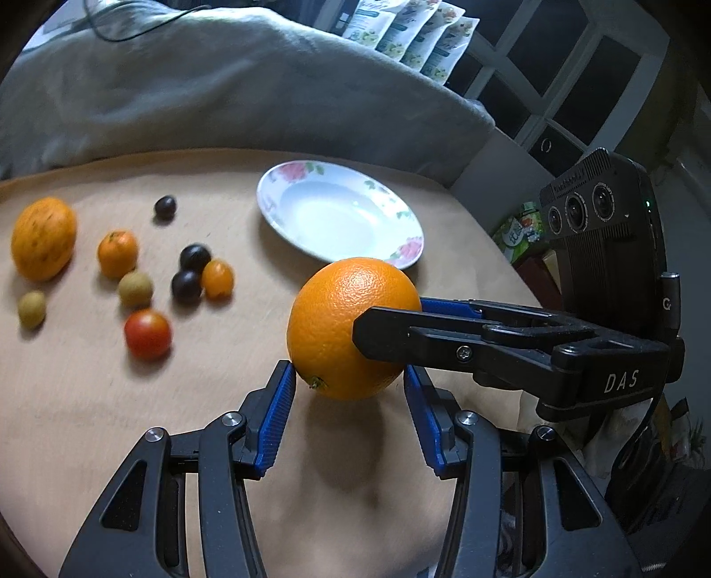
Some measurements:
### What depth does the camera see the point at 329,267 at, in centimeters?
12.0 cm

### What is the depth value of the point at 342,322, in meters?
0.102 m

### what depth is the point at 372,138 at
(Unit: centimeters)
35.7 cm

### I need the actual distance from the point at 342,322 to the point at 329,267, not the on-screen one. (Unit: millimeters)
29 mm

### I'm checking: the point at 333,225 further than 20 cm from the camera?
yes

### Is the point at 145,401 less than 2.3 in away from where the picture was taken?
no

